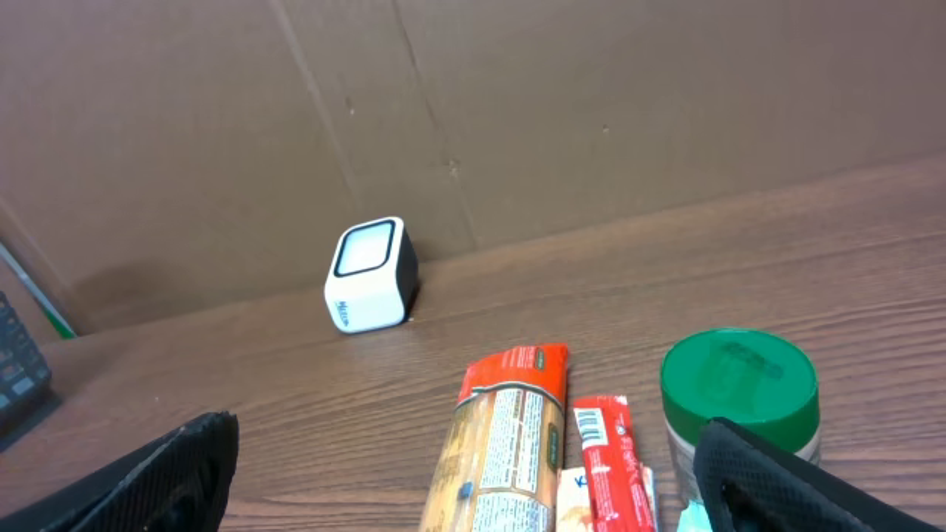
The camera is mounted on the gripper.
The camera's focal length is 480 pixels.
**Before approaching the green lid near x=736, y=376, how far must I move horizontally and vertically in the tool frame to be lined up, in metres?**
Go 0.124 metres right and 0.068 metres down.

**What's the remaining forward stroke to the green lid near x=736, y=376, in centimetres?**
Around 10.9 centimetres to go.

